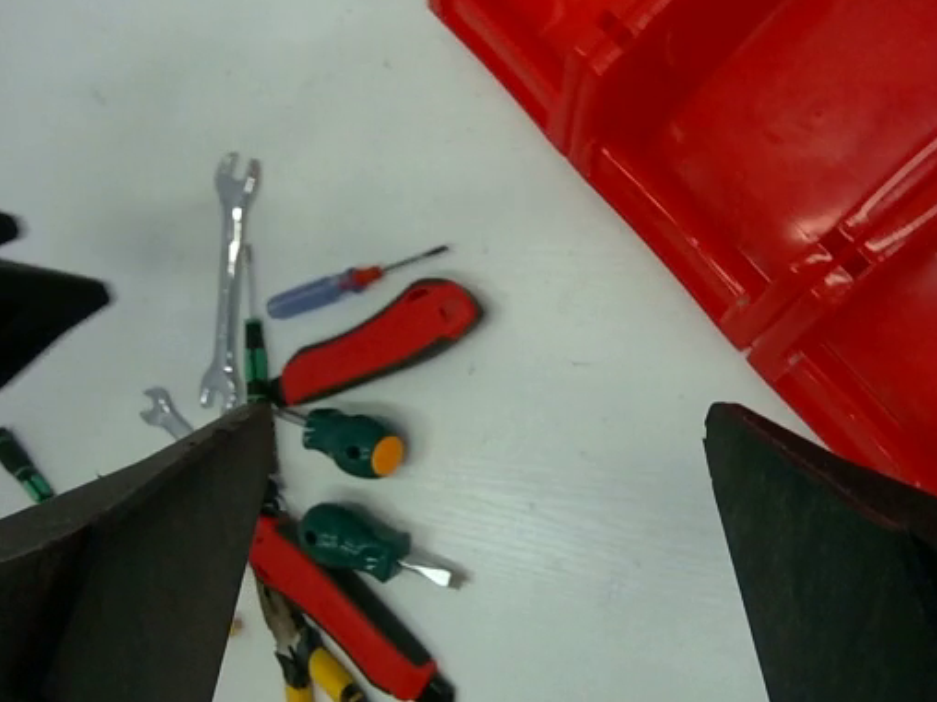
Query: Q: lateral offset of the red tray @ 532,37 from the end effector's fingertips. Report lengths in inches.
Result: right 0.9
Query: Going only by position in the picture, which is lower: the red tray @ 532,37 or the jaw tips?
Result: the jaw tips
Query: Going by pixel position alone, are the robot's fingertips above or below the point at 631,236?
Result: below
